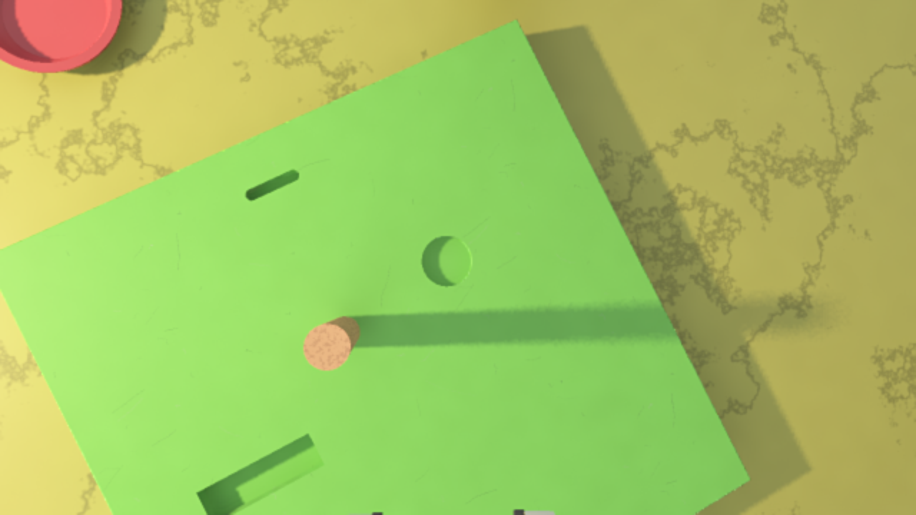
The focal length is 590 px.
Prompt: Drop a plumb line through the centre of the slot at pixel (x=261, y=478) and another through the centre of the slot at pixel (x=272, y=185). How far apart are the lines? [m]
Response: 0.101

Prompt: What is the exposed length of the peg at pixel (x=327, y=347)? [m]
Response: 0.066

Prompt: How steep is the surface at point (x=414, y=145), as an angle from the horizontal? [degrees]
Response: 0

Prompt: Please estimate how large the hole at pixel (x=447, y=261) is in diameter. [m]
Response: 0.018

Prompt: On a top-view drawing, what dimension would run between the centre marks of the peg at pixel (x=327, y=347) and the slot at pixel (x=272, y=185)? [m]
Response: 0.058

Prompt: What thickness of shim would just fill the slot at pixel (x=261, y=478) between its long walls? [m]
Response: 0.012

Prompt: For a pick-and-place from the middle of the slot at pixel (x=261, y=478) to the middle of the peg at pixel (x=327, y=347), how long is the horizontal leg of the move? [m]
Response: 0.056

